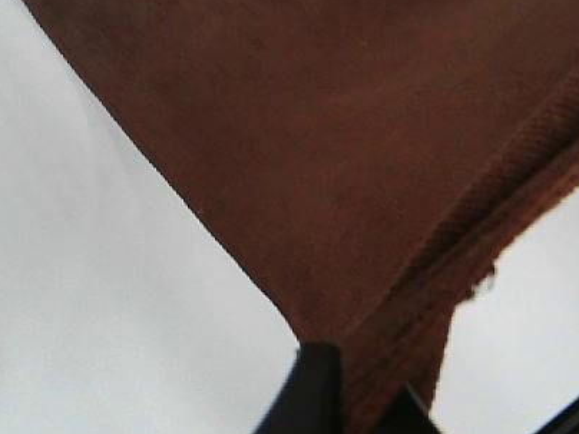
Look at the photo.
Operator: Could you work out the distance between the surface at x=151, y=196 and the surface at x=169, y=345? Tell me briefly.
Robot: About 93 millimeters apart.
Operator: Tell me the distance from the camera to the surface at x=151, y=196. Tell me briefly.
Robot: The depth is 448 millimeters.
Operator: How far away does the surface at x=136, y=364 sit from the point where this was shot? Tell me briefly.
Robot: Estimated at 427 millimeters.
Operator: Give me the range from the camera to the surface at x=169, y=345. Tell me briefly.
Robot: Somewhere near 429 millimeters.
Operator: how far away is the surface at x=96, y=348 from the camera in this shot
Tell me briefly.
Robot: The camera is 428 millimeters from the surface at x=96, y=348.
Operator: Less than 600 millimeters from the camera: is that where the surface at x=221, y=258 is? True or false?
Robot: true
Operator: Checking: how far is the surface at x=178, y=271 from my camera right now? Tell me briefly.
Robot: Looks like 438 millimeters.
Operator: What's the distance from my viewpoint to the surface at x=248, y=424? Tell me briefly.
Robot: 419 millimeters.
